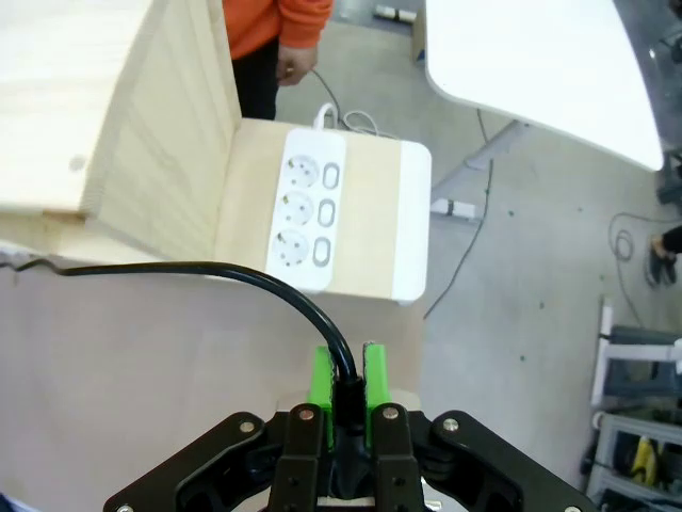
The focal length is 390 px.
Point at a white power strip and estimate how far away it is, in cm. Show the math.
Position in the image: (302, 248)
Edges: (275, 206), (339, 213)
Size in pixels = √((339 - 275)² + (213 - 206)²) = 64 px
Actual size ≈ 6.7 cm
Distance from the camera = focal length · actual size / size in pixels = 390 · 6.7 / 64 = 40.8 cm
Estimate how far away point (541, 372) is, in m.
1.46
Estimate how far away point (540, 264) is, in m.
1.53
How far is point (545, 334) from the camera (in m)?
1.49
